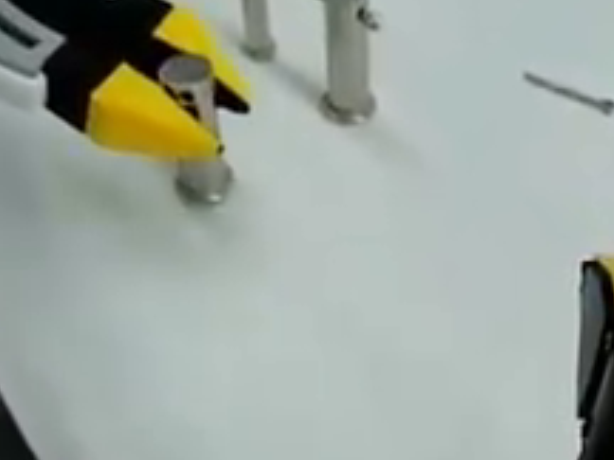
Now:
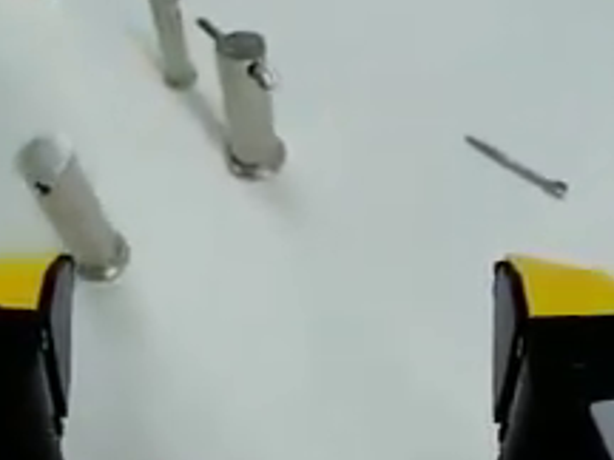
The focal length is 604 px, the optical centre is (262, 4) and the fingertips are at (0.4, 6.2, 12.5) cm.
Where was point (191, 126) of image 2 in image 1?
[280, 84]
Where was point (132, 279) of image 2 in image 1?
[236, 207]
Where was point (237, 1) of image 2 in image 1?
out of view
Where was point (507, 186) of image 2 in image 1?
[564, 112]
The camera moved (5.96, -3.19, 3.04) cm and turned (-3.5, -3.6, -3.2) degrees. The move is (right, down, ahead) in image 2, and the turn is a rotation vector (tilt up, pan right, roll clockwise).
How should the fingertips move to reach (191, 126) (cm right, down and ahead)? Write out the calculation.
In image 1: (280, 84)
Lens distortion: small
With the camera's turn undone = (280, 84) rotated by (3.5, 3.6, 3.2) degrees = (314, 49)
Parallax in x = 314 - 191 = 123 px
Pixels from centre = 314 - 262 = 52 px
Depth = (focal length × move right - pixels from centre × move ahead) / parallax = (604 × 5.96 - 52 × 3.04) / 123 = (3599.84 - 158.08) / 123 = 3441.76 / 123 = 28.0 cm
Right of the camera = (x - centre x) × depth / focal length = (191 - 262) × 28.0 / 604 = -3.3 cm
Down from the camera = (y - centre y) × depth / focal length = (126 - 4) × 28.0 / 604 = 5.7 cm
Offset = (right, down, depth) - fingertips = (-3.3, 5.7, 28.0) - (0.4, 6.2, 12.5) = (-3.7, -0.5, 15.5) cm
Between the fingers? no
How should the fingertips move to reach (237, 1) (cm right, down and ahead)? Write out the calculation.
In image 1: out of view, so can't triangulate
Depth ≈ 35.7 cm
Right of the camera = (x - centre x) × depth / focal length = (237 - 262) × 35.7 / 604 = -1.5 cm
Down from the camera = (y - centre y) × depth / focal length = (1 - 4) × 35.7 / 604 = -0.2 cm
Offset = (right, down, depth) - fingertips = (-1.5, -0.2, 35.7) - (0.4, 6.2, 12.5) = (-1.9, -6.4, 23.2) cm
Between the fingers? no
